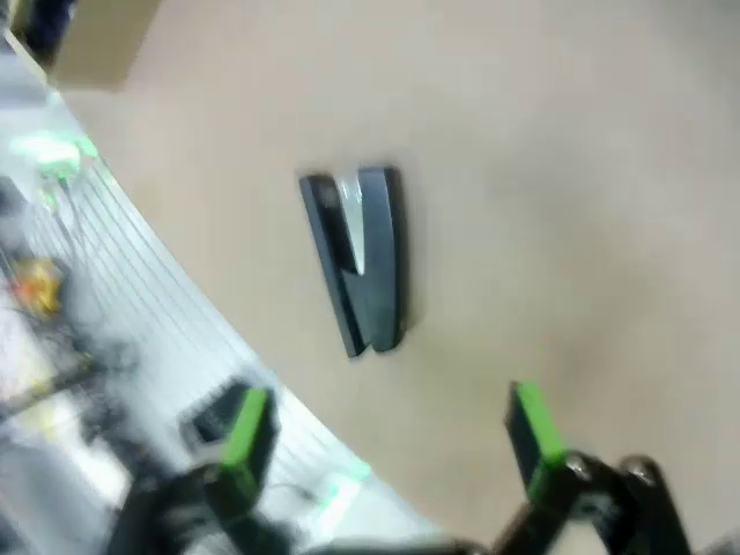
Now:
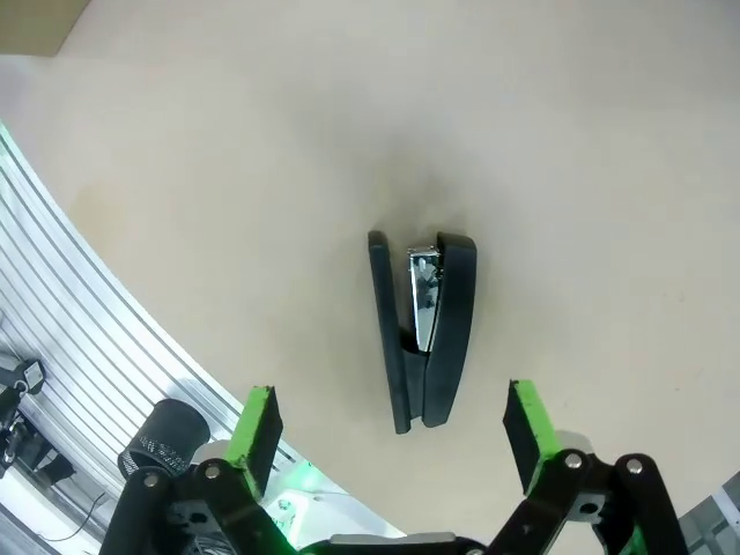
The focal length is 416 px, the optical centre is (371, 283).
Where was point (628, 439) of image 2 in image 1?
[637, 400]
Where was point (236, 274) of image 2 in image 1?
[234, 225]
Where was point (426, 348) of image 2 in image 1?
[362, 268]
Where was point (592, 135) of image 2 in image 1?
[500, 56]
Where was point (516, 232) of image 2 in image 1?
[442, 158]
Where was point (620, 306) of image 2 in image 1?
[578, 226]
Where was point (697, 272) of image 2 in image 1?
[675, 181]
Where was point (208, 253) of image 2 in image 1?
[216, 211]
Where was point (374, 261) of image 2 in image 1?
[307, 191]
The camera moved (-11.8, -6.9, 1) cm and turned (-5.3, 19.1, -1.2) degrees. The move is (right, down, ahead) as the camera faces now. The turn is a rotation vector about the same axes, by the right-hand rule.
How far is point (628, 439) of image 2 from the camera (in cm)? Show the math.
Match in image 1: (637, 400)
Lens distortion: too large to triangulate
Depth ≈ 27.8 cm
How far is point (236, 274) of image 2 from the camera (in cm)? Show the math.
Match in image 1: (234, 225)
Lens distortion: small
Corrected for the turn = (234, 225) rotated by (5.3, -19.1, 1.2) degrees = (51, 164)
Shift in x = 51 - 236 = -185 px
Pixels from centre = 51 - 371 = -320 px
Depth = (focal length × move right - pixels from centre × move ahead) / shift = (416 × (-11.8) - (-320) × 1) / (-185) = (-4908.8 - (-320)) / (-185) = -4588.8 / (-185) = 24.8 cm
